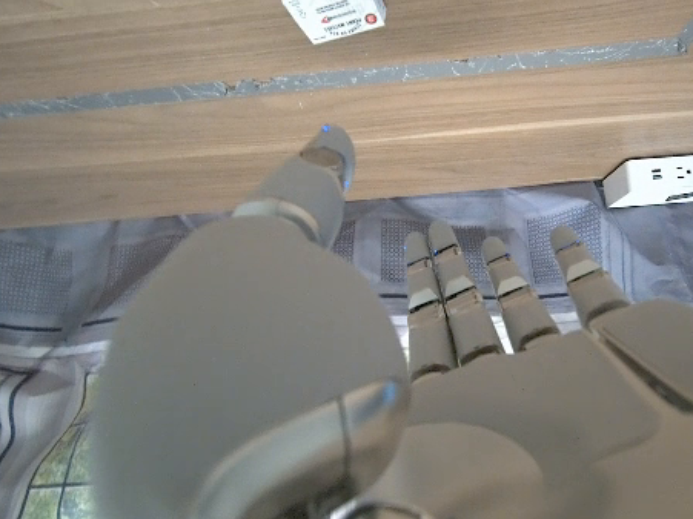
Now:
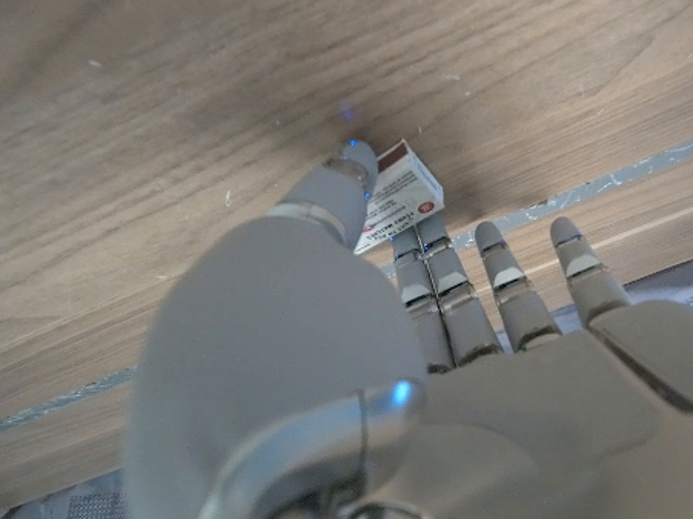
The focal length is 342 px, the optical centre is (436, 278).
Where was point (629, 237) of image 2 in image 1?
[534, 130]
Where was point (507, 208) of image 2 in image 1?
[437, 54]
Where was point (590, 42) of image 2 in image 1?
out of view
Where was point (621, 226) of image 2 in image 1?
[527, 114]
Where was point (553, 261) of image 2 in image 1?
[474, 130]
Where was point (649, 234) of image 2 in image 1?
[550, 133]
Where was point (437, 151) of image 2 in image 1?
out of view
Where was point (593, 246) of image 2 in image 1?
[506, 127]
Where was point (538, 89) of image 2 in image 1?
out of view
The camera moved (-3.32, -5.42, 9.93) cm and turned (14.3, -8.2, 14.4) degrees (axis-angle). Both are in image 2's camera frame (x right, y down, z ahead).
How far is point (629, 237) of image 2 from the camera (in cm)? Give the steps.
Match in image 1: (534, 130)
Lens distortion: small, but non-square pixels can throw off triangulation
Depth by eye ≈ 30.7 cm
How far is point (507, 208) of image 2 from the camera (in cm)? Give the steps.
Match in image 1: (437, 54)
Lens distortion: small, but non-square pixels can throw off triangulation
Depth by eye ≈ 20.7 cm
